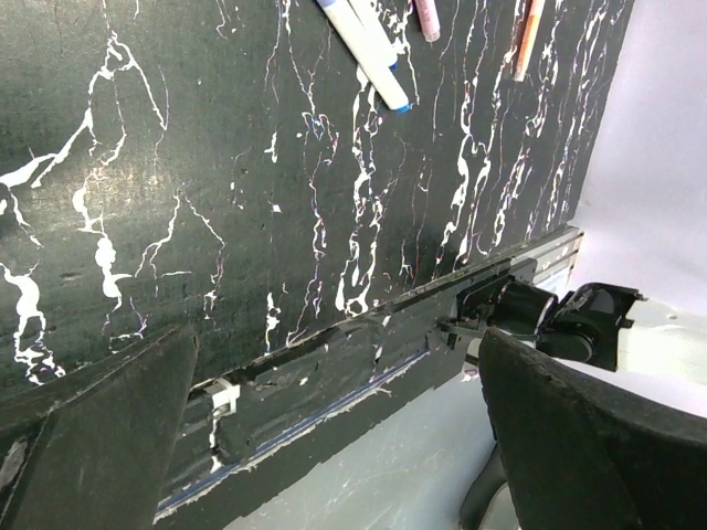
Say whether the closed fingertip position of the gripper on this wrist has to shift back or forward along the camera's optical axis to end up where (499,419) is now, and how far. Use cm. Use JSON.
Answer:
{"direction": "back", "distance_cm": 2.2}

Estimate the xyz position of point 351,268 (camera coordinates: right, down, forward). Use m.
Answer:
(-0.001, 0.003, 0.345)

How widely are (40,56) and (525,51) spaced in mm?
394

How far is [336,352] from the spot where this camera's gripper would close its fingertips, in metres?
0.23

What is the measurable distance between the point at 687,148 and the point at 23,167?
0.76 metres

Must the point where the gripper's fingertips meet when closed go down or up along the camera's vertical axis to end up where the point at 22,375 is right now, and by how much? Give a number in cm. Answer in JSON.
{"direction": "down", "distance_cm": 2.6}

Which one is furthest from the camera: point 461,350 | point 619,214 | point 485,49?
point 619,214

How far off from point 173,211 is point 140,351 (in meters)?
0.13

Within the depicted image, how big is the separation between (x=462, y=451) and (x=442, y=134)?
49.2 cm

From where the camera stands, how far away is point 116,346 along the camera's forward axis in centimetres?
22.3

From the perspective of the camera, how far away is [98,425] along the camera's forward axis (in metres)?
0.09

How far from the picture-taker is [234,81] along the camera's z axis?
0.741 feet

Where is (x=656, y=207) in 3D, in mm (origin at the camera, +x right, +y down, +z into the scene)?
(438, -84, 697)

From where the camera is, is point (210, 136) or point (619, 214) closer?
point (210, 136)

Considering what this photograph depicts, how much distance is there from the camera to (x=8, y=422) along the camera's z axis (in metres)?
0.07

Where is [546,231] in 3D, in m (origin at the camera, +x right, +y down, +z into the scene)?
(0.262, -0.046, 0.656)

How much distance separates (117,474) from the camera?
96mm

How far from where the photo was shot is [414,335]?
457mm

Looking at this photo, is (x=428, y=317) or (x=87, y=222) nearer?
(x=87, y=222)

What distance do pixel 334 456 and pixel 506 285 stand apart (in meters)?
0.28

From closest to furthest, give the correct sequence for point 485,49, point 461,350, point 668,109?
1. point 485,49
2. point 461,350
3. point 668,109

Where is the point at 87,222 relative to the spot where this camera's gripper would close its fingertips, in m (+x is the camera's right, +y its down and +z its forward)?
(-0.104, -0.038, 0.046)

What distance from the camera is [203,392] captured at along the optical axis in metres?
0.28

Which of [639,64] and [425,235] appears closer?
[425,235]

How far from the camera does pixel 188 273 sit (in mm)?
240

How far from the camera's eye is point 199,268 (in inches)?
9.64

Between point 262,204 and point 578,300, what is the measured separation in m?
0.38
